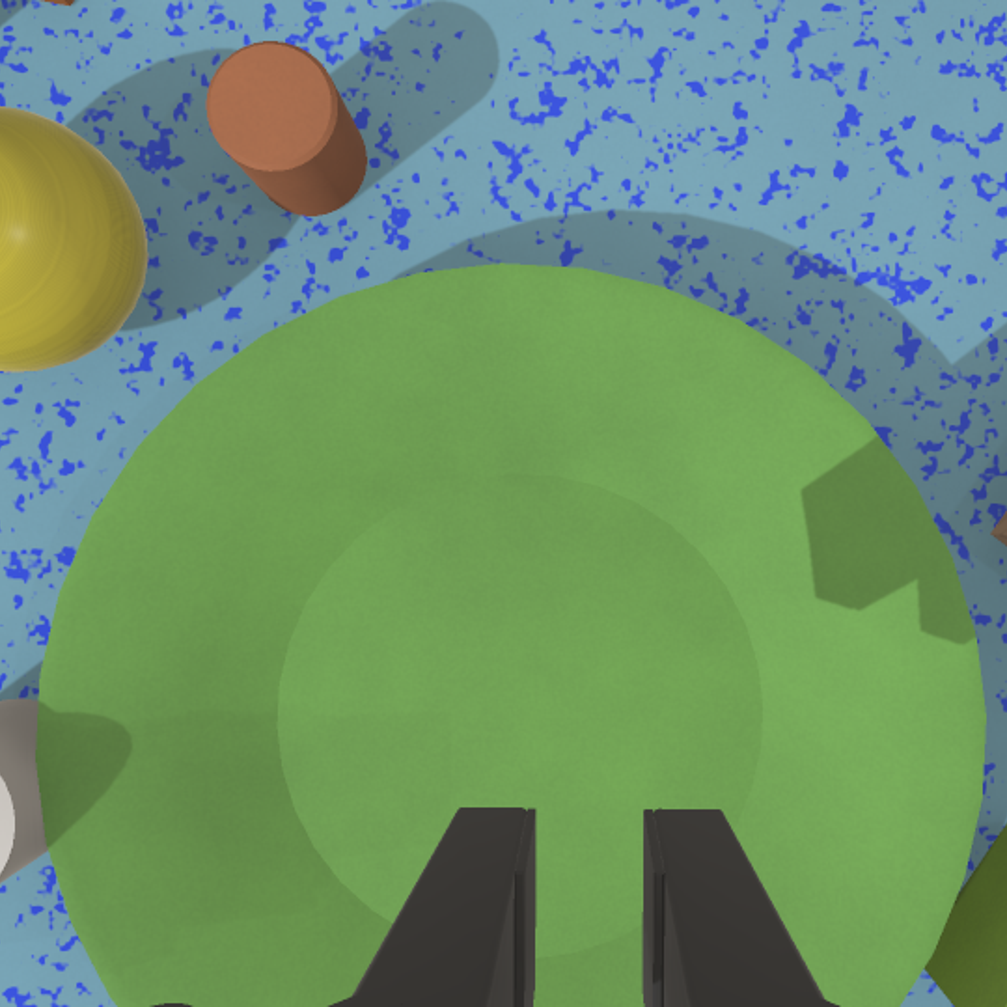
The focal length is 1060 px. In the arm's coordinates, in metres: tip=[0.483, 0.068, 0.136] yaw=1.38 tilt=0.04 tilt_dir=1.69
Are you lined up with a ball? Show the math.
Ball: at (23, 241)
Where the gripper would land: (577, 759)
Gap right in the picture ≈ -0.085 m
Gap up in the picture ≈ 0.085 m
Picture right, in the arm's axes = (cos(yaw), sin(yaw)) = (cos(1.38), sin(1.38)) = (0.190, 0.982)
Picture up, in the arm's axes = (-sin(yaw), cos(yaw)) = (-0.982, 0.190)
Move = gap right × picture right + gap up × picture up = -0.085 × (0.190, 0.982) + 0.085 × (-0.982, 0.190) = (-0.100, -0.067) m
New position = tip + move = (0.483, 0.068) + (-0.100, -0.067) = (0.383, 0.001) m
Length of the move = √((-0.100)² + (-0.067)²) = 0.120 m
Lined up (within 0.02 m)? 0.120 ≥ 0.02, so no
